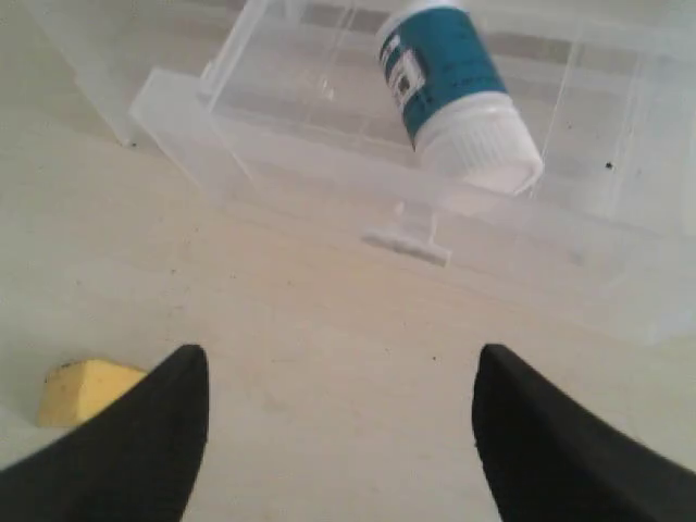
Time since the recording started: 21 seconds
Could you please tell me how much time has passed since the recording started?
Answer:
21 seconds
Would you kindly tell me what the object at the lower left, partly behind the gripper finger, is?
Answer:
It is a small yellow block-shaped object.
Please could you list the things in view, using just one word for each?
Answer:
Bottle, drawer, block, gripper, surface
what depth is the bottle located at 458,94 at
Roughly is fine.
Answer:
25 cm
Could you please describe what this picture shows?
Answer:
A gripper's two dark fingers reach over a pale surface towards a clear plastic drawer holding a small bottle, with a yellow block lying to the left.
